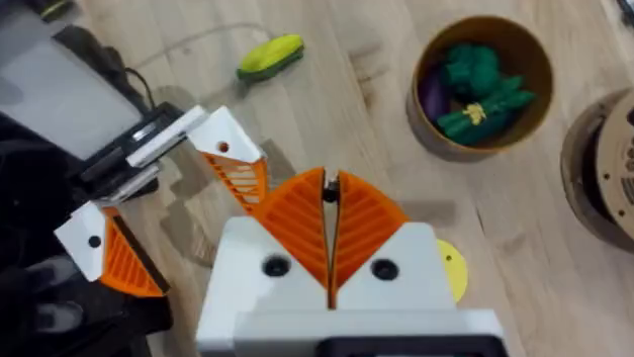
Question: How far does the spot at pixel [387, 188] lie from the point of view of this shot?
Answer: 47.0 centimetres

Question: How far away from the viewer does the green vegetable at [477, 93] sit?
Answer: 40.0 centimetres

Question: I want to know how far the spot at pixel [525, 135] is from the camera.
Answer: 36.8 centimetres

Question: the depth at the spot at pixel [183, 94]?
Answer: 49.2 centimetres

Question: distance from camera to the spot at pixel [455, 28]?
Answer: 38.2 centimetres

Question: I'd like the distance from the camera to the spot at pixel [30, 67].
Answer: 22.4 centimetres

